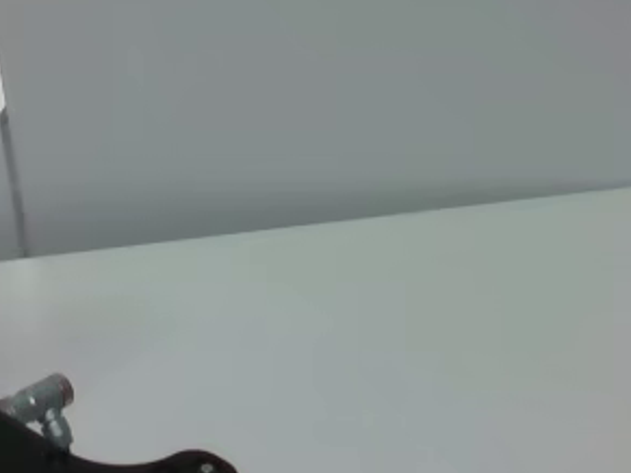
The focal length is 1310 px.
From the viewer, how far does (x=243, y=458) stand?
1.773ft

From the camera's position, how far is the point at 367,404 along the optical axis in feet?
1.866

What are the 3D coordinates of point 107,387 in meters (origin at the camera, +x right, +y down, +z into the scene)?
(-0.092, 0.067, 0.588)

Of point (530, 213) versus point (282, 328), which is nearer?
point (282, 328)

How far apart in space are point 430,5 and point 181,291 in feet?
0.650

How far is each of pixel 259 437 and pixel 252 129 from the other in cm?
21.1

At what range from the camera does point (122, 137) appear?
701 mm

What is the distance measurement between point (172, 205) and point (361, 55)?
133 millimetres

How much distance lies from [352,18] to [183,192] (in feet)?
0.439

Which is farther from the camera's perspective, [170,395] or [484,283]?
[484,283]

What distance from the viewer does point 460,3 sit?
0.686 meters

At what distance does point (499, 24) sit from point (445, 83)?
0.043m

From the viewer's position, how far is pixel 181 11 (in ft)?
2.200

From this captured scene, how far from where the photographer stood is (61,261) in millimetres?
688

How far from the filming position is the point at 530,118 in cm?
72.4

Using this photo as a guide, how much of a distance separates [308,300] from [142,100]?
143mm

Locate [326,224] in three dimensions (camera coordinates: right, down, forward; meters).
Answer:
(0.006, -0.006, 0.713)

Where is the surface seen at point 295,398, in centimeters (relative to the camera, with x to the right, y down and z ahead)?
(-0.8, 7.0, 57.6)

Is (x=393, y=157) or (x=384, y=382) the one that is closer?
(x=384, y=382)

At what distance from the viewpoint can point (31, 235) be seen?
0.722 m

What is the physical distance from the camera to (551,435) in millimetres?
545
